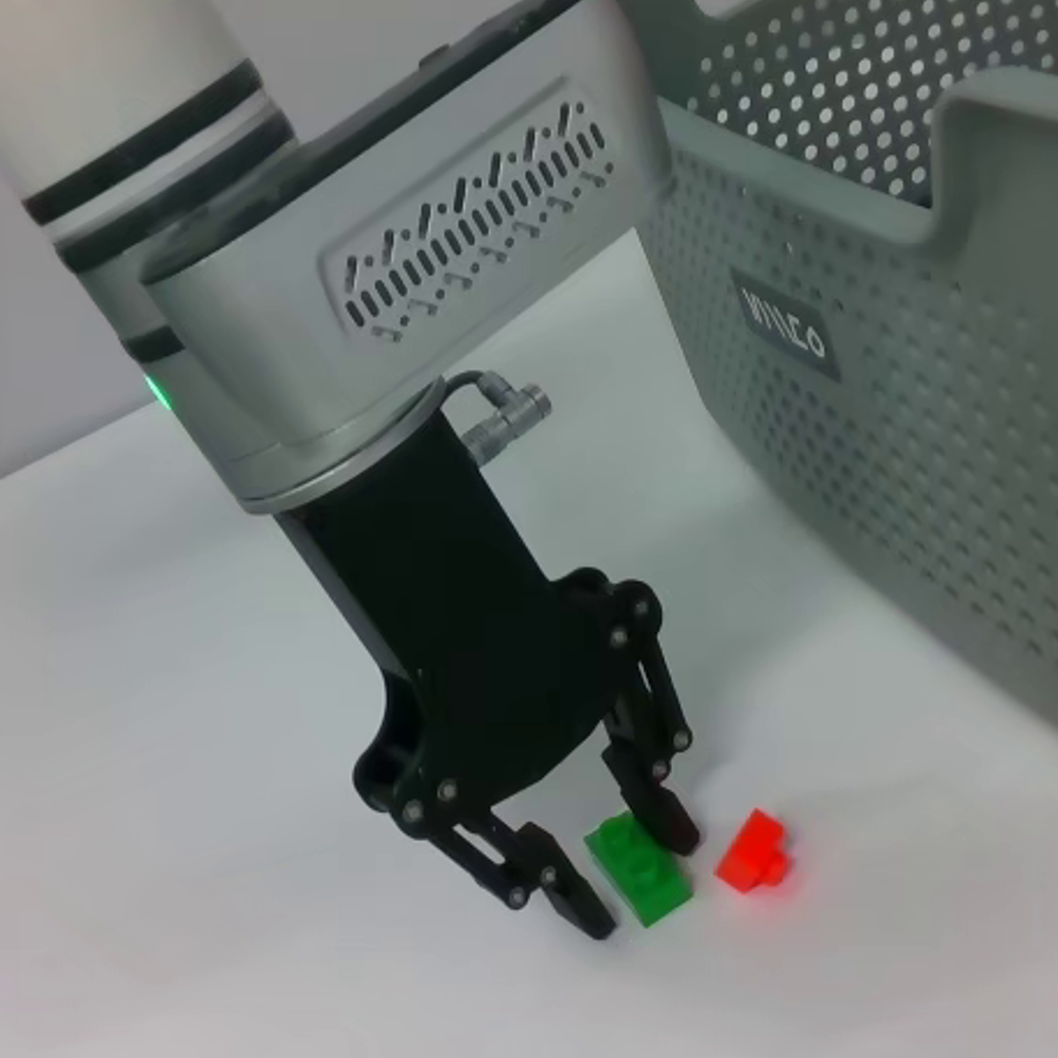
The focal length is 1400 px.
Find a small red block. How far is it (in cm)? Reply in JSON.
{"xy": [755, 862], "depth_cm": 36.2}
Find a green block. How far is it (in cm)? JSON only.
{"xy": [637, 867], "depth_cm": 37.8}
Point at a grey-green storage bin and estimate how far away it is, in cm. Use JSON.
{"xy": [978, 385], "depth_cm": 30.2}
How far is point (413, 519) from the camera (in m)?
0.305
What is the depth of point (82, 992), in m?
0.440
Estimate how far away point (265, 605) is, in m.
0.574
